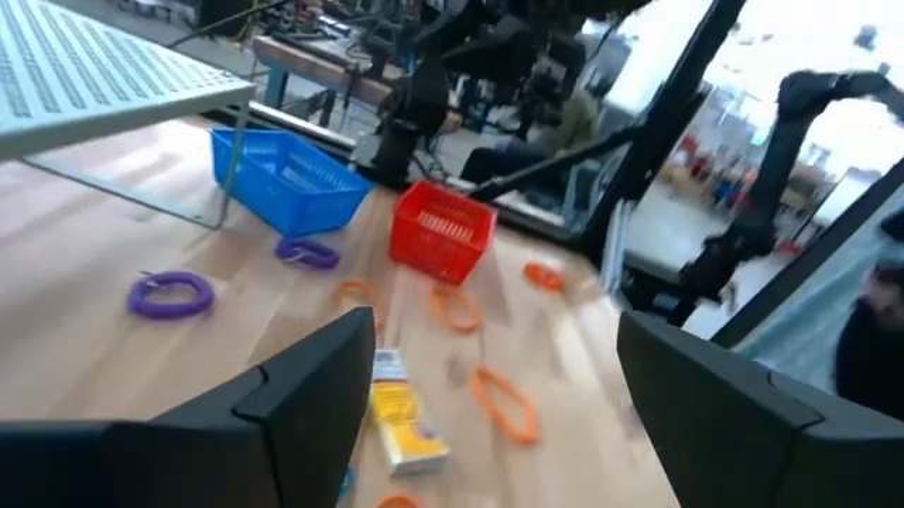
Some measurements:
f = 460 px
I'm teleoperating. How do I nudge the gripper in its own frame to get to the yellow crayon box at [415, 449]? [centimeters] 3.4 centimeters to the left, 15.0 centimeters down, 12.6 centimeters forward
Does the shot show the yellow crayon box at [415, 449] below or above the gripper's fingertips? below
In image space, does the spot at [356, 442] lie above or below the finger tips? below
